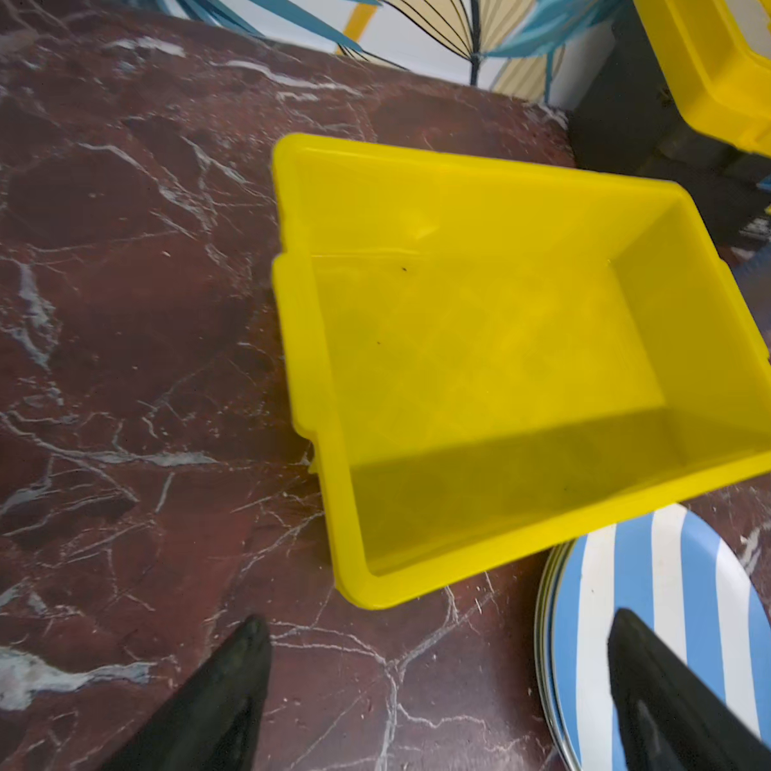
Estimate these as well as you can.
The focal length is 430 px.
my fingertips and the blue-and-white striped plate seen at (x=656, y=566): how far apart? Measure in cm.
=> 29.8 centimeters
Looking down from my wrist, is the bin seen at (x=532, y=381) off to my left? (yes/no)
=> no
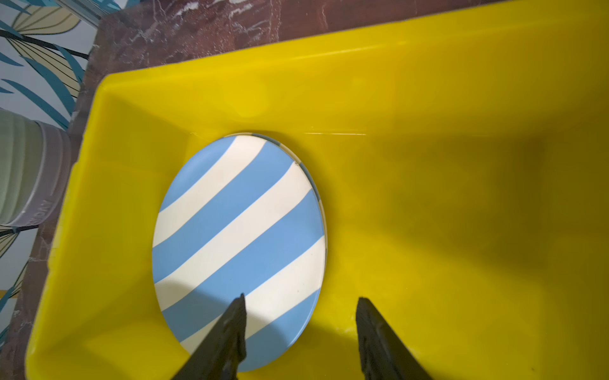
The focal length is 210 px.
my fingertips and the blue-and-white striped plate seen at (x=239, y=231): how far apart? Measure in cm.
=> 12.9 centimeters
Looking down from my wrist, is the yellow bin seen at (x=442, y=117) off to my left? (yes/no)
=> no
